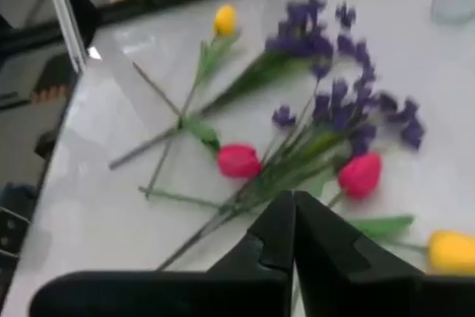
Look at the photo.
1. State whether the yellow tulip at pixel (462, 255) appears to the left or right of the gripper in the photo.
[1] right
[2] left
[1]
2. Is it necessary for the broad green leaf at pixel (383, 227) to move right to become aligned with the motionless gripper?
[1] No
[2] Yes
[1]
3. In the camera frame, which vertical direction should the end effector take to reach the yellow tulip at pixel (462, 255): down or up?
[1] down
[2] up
[1]
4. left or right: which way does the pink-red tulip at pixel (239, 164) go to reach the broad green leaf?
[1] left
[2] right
[2]
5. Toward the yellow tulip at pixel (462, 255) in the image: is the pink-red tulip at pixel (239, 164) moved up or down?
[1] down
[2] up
[1]
